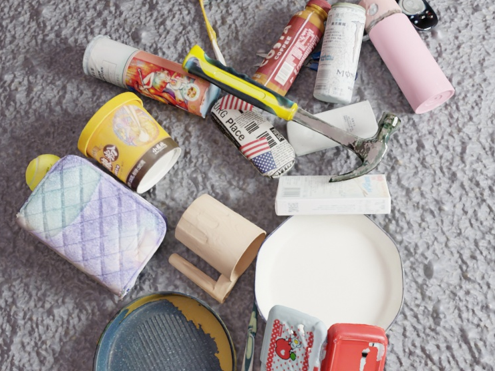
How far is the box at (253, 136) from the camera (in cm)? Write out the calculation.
Edge pixels: (220, 98), (287, 172)
Real size across the view ~ 15.3 cm
Size in the image = sqrt((287 - 220)**2 + (172 - 98)**2) = 100 px
Focal length ~ 610 px
Depth = focal length * real size / size in the image = 610 * 15.3 / 100 = 93.3 cm
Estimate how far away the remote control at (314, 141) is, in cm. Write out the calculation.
Edge pixels: (288, 139), (376, 116)
Real size across the view ~ 13.9 cm
Size in the image = sqrt((376 - 288)**2 + (139 - 116)**2) = 91 px
Depth = focal length * real size / size in the image = 610 * 13.9 / 91 = 93.2 cm
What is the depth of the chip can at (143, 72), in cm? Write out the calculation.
Edge pixels: (84, 51), (216, 100)
Real size across the view ~ 22.4 cm
Size in the image = sqrt((216 - 84)**2 + (100 - 51)**2) = 141 px
Depth = focal length * real size / size in the image = 610 * 22.4 / 141 = 96.9 cm
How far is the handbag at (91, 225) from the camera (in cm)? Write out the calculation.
Edge pixels: (37, 184), (149, 260)
Real size across the view ~ 19.5 cm
Size in the image = sqrt((149 - 37)**2 + (260 - 184)**2) = 135 px
Depth = focal length * real size / size in the image = 610 * 19.5 / 135 = 88.1 cm
